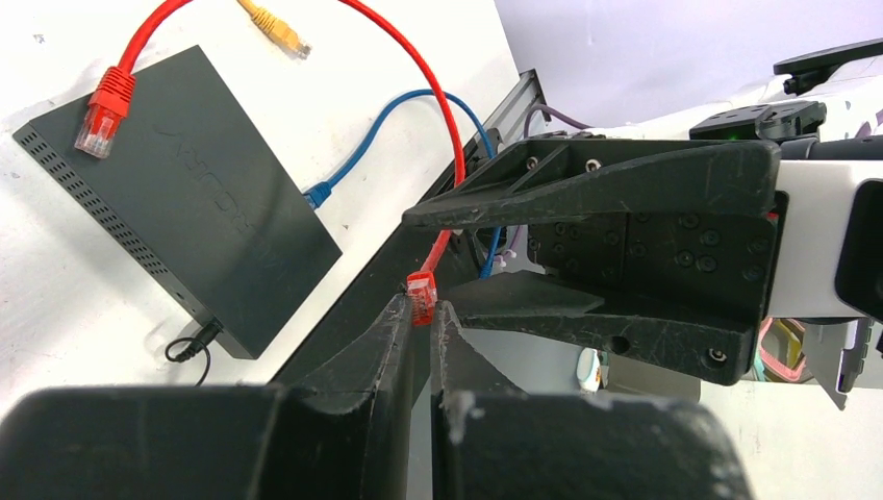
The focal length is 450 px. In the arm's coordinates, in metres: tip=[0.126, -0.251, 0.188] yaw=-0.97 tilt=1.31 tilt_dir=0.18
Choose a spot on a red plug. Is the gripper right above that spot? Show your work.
Red plug: at (111, 98)
Going straight down, the gripper lands at: (159, 319)
Error right in the picture ≈ -0.049 m
Error up in the picture ≈ 0.099 m
Picture right, in the arm's axes = (cos(yaw), sin(yaw)) = (cos(-0.97), sin(-0.97)) = (0.565, -0.825)
Picture up, in the arm's axes = (-sin(yaw), cos(yaw)) = (0.825, 0.565)
Move = error right × picture right + error up × picture up = -0.049 × (0.565, -0.825) + 0.099 × (0.825, 0.565) = (0.054, 0.096) m
New position = tip + move = (0.126, -0.251) + (0.054, 0.096) = (0.180, -0.155) m
Length of the move = √(0.054² + 0.096²) = 0.110 m
Lined up (within 0.02 m)? 0.110 ≥ 0.02, so no
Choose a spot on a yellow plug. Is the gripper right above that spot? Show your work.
Yellow plug: at (274, 26)
Going straight down, the gripper lands at: (159, 319)
Error right in the picture ≈ 0.044 m
Error up in the picture ≈ 0.207 m
Picture right, in the arm's axes = (cos(yaw), sin(yaw)) = (cos(-0.97), sin(-0.97)) = (0.565, -0.825)
Picture up, in the arm's axes = (-sin(yaw), cos(yaw)) = (0.825, 0.565)
Move = error right × picture right + error up × picture up = 0.044 × (0.565, -0.825) + 0.207 × (0.825, 0.565) = (0.196, 0.081) m
New position = tip + move = (0.126, -0.251) + (0.196, 0.081) = (0.322, -0.170) m
Length of the move = √(0.196² + 0.081²) = 0.212 m
Lined up (within 0.02 m)? 0.212 ≥ 0.02, so no
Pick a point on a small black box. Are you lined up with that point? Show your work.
Small black box: at (192, 193)
Going straight down, the gripper lands at: (159, 319)
Error right in the picture ≈ -0.003 m
Error up in the picture ≈ 0.068 m
Picture right, in the arm's axes = (cos(yaw), sin(yaw)) = (cos(-0.97), sin(-0.97)) = (0.565, -0.825)
Picture up, in the arm's axes = (-sin(yaw), cos(yaw)) = (0.825, 0.565)
Move = error right × picture right + error up × picture up = -0.003 × (0.565, -0.825) + 0.068 × (0.825, 0.565) = (0.054, 0.041) m
New position = tip + move = (0.126, -0.251) + (0.054, 0.041) = (0.180, -0.210) m
Length of the move = √(0.054² + 0.041²) = 0.068 m
Lined up (within 0.02 m)? 0.068 ≥ 0.02, so no
